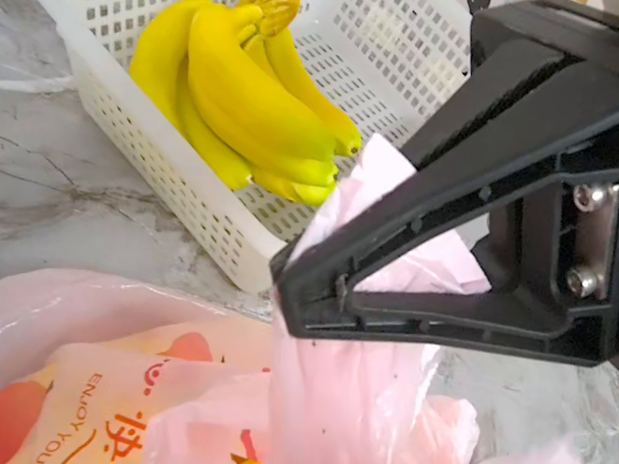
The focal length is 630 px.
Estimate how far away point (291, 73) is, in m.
0.525
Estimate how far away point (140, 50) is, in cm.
45.0
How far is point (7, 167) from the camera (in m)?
0.412
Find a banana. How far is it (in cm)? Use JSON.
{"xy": [246, 105], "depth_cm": 41.1}
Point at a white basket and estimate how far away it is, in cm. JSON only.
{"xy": [377, 27], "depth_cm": 62.1}
